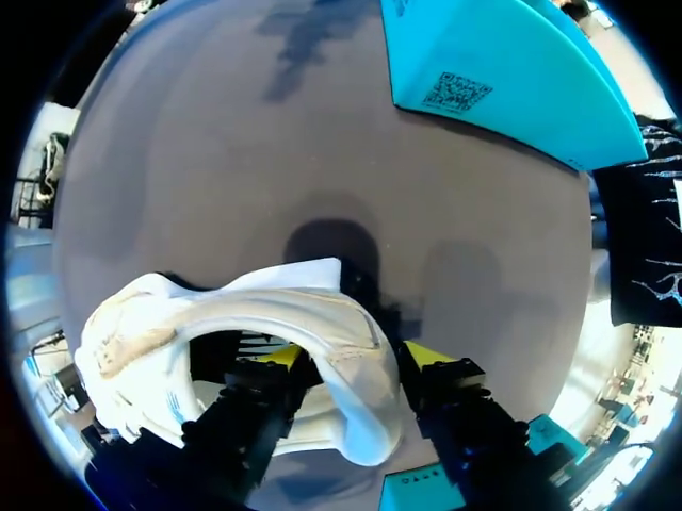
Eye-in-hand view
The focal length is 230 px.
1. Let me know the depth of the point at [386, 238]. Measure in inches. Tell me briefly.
It's about 6.4 in away.
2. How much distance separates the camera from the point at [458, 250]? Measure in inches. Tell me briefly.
6.7 in.
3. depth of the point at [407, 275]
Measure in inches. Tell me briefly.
It's roughly 6.6 in from the lens.
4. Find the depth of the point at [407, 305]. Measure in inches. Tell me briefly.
Looks like 6.7 in.
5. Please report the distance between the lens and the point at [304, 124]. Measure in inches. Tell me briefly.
Depth: 5.9 in.
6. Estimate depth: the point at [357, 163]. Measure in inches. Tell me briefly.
6.2 in from the camera.
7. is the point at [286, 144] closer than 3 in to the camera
No.
